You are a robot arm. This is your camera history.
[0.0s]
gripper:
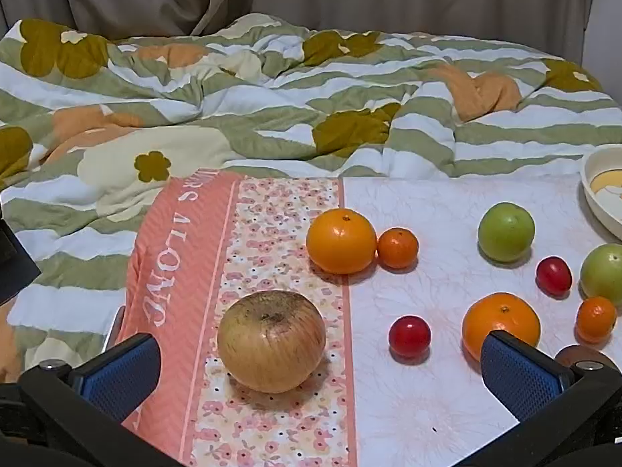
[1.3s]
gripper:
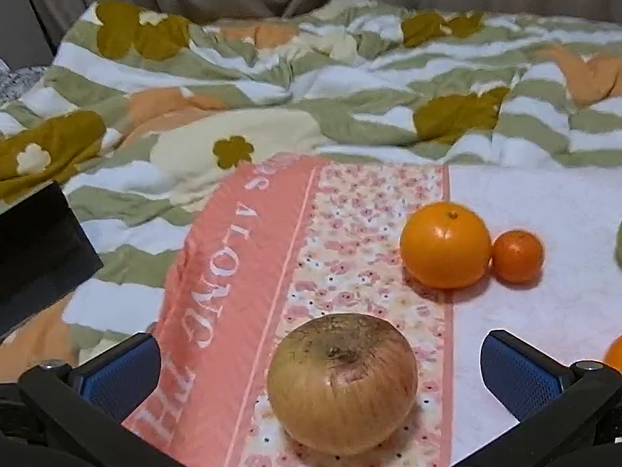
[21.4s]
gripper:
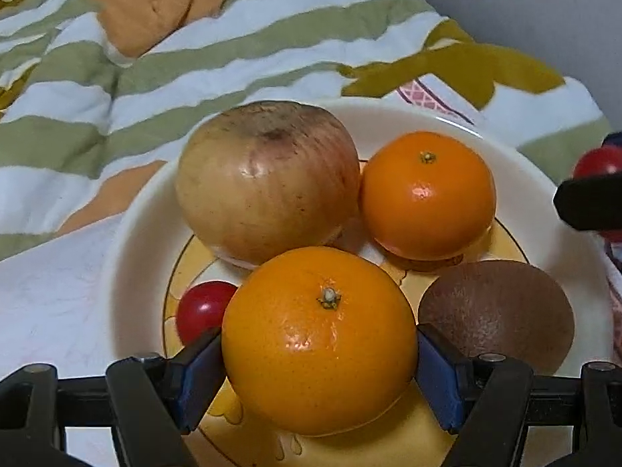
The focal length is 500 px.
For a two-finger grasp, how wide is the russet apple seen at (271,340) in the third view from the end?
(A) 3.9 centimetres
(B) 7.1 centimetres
(B)
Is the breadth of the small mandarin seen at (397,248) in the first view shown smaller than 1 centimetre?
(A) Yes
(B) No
(B)
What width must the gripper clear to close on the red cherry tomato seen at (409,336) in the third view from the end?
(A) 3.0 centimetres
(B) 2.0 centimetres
(A)
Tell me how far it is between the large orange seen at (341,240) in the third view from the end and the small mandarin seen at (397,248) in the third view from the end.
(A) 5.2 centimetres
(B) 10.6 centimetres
(A)
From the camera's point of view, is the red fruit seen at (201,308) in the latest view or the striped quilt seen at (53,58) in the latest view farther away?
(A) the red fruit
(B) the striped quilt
(B)
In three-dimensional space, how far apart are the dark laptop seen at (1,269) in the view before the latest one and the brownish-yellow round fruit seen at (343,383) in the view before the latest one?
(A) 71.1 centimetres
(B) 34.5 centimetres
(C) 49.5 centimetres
(A)
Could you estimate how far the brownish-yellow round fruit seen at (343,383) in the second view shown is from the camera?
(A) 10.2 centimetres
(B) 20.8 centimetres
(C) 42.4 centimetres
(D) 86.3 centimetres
(B)
